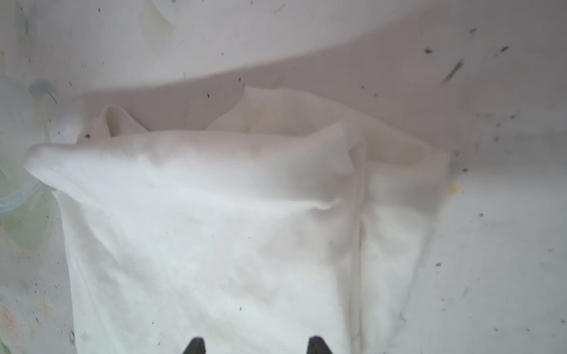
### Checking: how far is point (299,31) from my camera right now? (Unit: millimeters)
158 mm

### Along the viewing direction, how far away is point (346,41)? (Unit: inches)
6 in

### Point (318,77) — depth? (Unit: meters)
0.16 m

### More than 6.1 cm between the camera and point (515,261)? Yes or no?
yes

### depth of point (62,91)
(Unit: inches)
10 in

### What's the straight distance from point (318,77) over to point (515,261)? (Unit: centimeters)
12 cm

